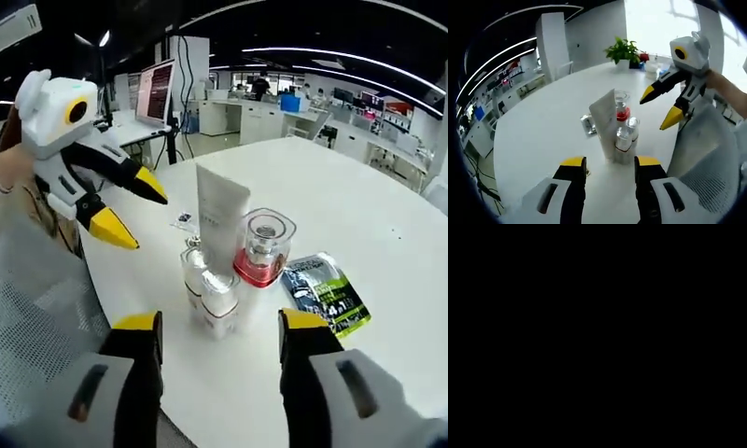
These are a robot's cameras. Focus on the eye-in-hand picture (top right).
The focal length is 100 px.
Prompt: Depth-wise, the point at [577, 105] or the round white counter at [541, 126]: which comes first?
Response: The round white counter at [541, 126].

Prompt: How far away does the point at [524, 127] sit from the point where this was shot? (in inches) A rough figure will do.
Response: About 15 in.

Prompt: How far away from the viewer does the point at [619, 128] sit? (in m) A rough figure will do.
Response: About 0.19 m.

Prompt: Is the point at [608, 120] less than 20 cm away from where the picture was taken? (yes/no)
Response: Yes.

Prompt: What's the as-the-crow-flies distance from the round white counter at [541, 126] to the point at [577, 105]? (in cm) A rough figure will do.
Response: About 21 cm.

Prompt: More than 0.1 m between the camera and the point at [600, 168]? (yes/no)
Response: Yes.

